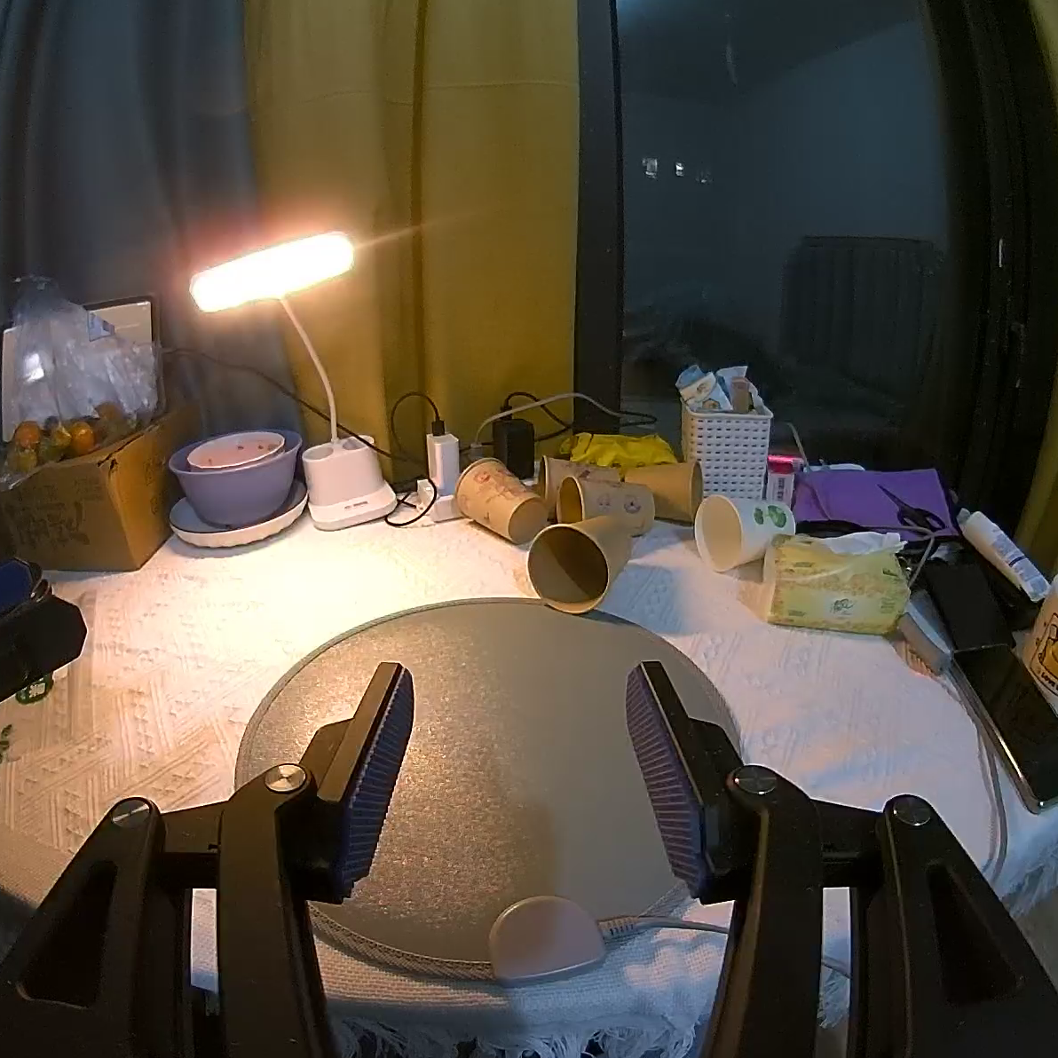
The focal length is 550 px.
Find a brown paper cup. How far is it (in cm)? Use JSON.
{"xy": [579, 562], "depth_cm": 44.7}
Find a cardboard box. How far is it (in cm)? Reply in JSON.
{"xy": [82, 509], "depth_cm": 44.1}
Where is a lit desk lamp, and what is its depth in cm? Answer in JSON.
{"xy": [341, 492], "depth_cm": 61.9}
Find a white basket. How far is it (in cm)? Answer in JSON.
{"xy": [725, 451], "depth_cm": 58.2}
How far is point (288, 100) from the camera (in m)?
0.404
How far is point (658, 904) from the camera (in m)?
0.211
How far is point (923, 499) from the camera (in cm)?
50.8
